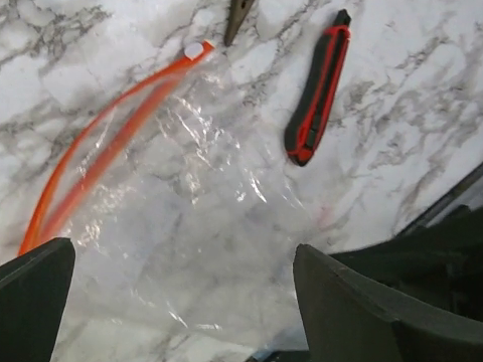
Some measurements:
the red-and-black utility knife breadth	3cm.
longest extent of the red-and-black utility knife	16cm.
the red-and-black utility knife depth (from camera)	40cm.
